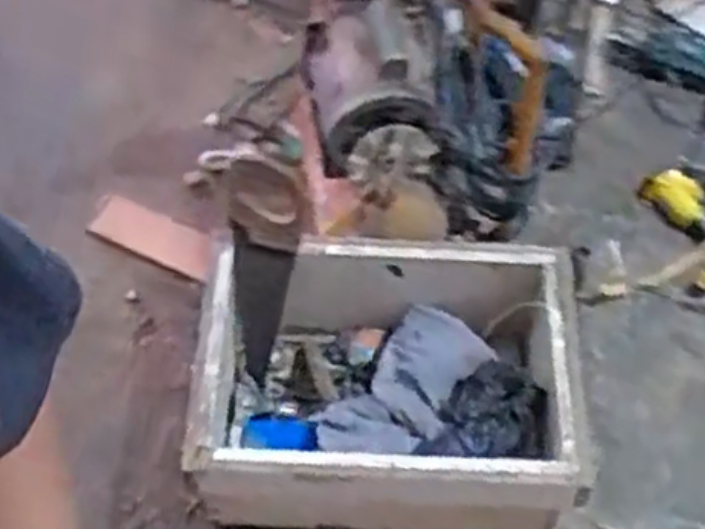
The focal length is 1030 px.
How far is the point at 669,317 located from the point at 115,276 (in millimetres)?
964

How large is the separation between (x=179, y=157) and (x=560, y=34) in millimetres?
847

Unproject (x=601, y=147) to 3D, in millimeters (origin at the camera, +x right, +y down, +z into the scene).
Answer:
(490, -231, 2038)

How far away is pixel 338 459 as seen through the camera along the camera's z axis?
131.5 centimetres

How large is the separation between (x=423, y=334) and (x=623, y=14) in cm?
102.1

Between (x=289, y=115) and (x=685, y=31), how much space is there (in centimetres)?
85.8

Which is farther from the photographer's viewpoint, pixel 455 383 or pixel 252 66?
pixel 252 66

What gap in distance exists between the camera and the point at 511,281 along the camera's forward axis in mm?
1540

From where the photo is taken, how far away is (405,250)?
1514 mm

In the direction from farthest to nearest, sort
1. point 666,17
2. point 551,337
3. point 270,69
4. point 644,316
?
point 666,17 > point 270,69 > point 644,316 > point 551,337

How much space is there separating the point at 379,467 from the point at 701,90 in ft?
3.90

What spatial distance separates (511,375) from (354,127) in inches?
16.15

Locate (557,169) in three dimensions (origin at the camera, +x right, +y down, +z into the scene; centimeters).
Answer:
(38.6, -17.8, 195.0)

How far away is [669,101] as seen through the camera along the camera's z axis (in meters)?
2.10

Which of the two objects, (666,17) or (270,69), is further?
(666,17)

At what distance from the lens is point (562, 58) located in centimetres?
212.8

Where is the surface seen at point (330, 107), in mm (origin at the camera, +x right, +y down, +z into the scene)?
(-31, -221, 1445)

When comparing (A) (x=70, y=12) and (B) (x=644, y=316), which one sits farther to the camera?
(A) (x=70, y=12)

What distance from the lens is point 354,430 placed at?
1452 mm

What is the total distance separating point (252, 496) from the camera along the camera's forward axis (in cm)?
132.6

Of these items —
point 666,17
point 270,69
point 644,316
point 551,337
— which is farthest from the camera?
point 666,17

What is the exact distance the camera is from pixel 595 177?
1995mm

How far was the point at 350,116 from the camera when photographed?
143.4cm
